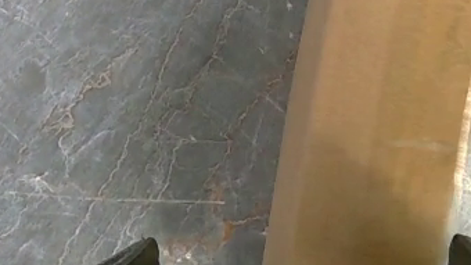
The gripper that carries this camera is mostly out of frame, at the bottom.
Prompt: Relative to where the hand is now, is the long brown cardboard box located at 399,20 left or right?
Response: Right

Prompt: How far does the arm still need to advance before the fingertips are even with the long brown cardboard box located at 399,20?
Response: 0.014 m

